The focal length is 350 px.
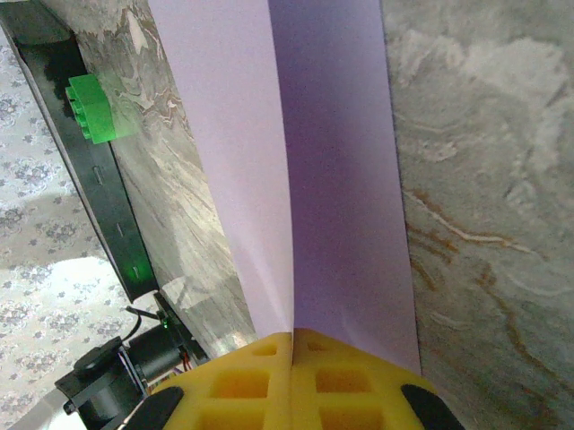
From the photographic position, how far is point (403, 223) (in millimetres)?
71

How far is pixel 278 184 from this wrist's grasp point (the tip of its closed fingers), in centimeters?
4.4

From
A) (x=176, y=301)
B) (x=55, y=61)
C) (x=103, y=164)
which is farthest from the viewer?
(x=176, y=301)

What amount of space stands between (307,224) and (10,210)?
71.0 centimetres

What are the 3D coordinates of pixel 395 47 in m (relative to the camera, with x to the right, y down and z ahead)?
(0.018, -0.028, 0.058)

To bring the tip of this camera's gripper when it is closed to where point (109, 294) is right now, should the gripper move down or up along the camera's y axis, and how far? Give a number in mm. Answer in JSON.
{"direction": "down", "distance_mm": 130}

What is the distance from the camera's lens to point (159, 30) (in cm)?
13.3

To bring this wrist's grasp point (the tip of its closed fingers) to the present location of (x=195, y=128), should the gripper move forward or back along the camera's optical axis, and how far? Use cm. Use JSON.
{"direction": "forward", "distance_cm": 4.6}

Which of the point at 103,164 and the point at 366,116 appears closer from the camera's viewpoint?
the point at 366,116

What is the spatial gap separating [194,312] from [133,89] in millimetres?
218

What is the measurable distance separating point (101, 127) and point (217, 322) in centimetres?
19.0

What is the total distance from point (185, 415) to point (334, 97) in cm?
6.3

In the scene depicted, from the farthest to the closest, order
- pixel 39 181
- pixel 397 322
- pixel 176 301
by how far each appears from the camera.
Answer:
pixel 39 181 → pixel 176 301 → pixel 397 322

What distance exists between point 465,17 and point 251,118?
6.0 cm

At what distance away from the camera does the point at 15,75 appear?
57.4 centimetres

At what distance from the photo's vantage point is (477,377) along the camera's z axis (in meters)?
0.071

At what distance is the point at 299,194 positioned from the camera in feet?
0.289

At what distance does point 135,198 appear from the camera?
36.3 centimetres

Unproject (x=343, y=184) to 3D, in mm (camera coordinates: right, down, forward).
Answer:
(12, -7, 77)

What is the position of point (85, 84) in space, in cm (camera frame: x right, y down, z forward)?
(-16.3, -10.5, 27.9)

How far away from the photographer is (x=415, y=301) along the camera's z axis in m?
0.077

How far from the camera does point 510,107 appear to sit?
1.85 inches

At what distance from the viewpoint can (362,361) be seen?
0.073 meters

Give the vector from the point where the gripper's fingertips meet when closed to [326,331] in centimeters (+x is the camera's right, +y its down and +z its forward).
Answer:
(1.0, -0.2, 0.7)

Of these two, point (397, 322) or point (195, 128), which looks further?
point (195, 128)

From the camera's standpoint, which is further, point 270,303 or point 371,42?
point 270,303

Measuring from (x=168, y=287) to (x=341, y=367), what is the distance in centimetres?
39.7
